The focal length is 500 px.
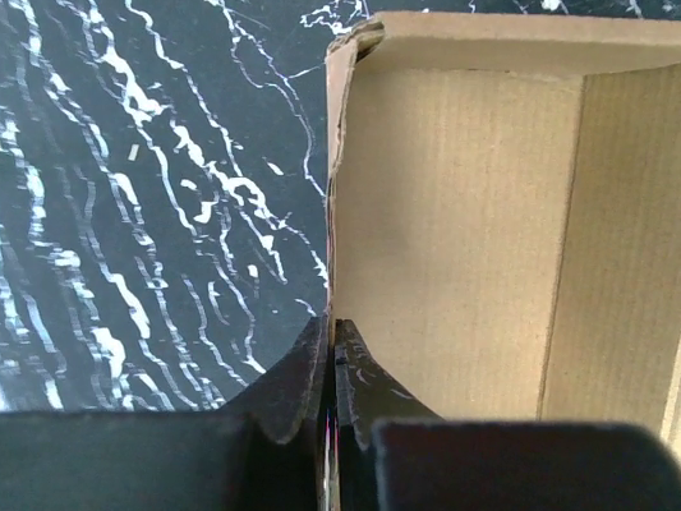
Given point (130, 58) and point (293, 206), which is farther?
point (130, 58)

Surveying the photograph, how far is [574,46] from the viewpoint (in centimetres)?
12.7

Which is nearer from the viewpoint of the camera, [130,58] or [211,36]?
[211,36]

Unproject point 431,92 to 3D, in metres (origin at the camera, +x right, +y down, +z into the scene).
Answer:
(0.030, -0.054, 0.165)

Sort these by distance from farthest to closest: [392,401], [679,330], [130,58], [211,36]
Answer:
[130,58]
[211,36]
[679,330]
[392,401]

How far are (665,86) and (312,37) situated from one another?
0.148m

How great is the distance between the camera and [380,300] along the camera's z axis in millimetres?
172

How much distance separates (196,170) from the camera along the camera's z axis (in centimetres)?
29.1

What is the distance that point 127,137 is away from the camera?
0.322 m

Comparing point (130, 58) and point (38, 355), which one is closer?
point (130, 58)

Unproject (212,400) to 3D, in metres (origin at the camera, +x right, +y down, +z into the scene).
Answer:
(-0.083, 0.094, 0.320)

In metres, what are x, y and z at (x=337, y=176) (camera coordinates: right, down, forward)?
(-0.001, -0.026, 0.164)

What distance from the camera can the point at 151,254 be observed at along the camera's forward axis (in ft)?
1.082

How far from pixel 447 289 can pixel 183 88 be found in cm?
19.9

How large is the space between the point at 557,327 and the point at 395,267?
0.229ft

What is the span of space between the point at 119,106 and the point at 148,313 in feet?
0.455

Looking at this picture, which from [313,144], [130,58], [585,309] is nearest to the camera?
[585,309]

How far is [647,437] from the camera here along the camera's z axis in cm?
3.4

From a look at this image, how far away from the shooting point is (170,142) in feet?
0.983

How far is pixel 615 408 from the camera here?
0.168m

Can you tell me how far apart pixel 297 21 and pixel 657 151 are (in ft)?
0.539

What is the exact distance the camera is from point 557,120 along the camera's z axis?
0.567 feet

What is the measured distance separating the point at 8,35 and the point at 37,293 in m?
0.210
